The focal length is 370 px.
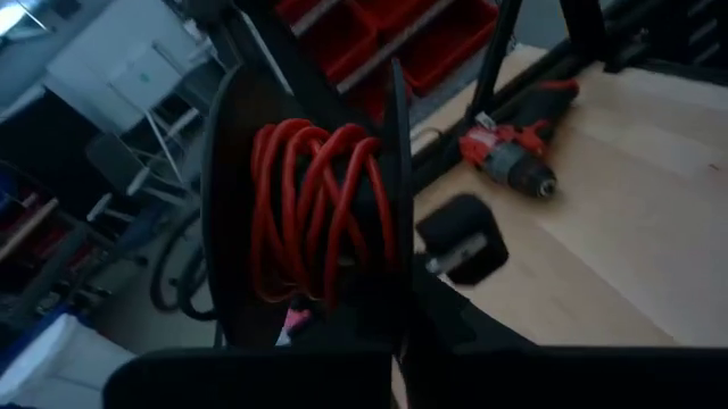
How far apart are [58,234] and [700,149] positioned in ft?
14.025

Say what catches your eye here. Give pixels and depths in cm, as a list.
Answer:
- small coil [324,216]: 10.3 cm

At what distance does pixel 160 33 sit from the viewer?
4074mm

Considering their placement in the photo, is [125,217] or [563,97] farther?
[125,217]

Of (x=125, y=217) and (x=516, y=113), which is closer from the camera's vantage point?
(x=516, y=113)

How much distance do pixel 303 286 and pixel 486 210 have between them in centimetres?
12.3

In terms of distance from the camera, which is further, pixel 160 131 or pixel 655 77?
pixel 160 131

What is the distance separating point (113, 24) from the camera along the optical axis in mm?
3933

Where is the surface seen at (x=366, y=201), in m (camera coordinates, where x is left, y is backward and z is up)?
(0.000, -0.103, 0.002)

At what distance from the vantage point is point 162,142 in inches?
181.19

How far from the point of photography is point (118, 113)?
4305 millimetres

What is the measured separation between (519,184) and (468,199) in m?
0.277

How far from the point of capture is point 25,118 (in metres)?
3.295

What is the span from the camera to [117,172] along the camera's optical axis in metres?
2.616

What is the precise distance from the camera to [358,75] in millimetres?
1813

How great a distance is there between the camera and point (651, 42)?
1.786 ft

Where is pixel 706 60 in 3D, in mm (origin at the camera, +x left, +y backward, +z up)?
(-542, -581, 234)

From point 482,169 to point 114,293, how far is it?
4.430 meters
